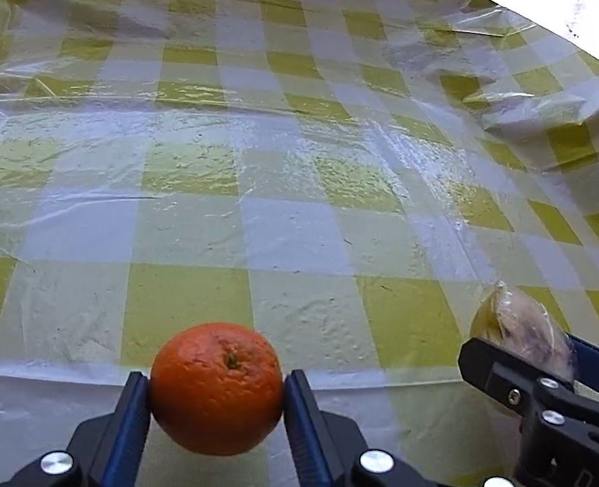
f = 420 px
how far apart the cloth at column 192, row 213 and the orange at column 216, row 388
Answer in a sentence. The segment joining the cloth at column 192, row 213 and the orange at column 216, row 388 has a length of 13.6 cm.
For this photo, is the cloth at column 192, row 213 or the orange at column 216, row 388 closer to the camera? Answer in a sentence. For the cloth at column 192, row 213 versus the orange at column 216, row 388, closer to the camera is the orange.
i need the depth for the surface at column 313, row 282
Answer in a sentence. From the lens, the surface at column 313, row 282 is about 21.0 cm away.
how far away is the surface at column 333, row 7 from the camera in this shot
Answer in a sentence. The picture puts the surface at column 333, row 7 at a depth of 51.2 cm.
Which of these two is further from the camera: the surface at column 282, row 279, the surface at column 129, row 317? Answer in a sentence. Between the surface at column 282, row 279 and the surface at column 129, row 317, the one lying at greater depth is the surface at column 282, row 279.
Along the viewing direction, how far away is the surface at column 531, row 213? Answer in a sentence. The camera depth at the surface at column 531, row 213 is 35.0 cm.
